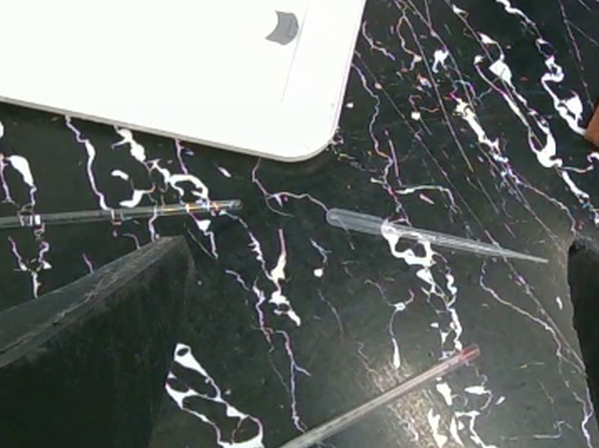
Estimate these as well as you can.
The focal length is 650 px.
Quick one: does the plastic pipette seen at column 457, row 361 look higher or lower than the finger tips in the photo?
Lower.
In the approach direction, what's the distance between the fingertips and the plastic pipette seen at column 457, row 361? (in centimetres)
Approximately 9.5 cm.
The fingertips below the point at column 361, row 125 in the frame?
Yes.
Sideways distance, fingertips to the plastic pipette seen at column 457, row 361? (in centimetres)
Right: 4.9 cm.
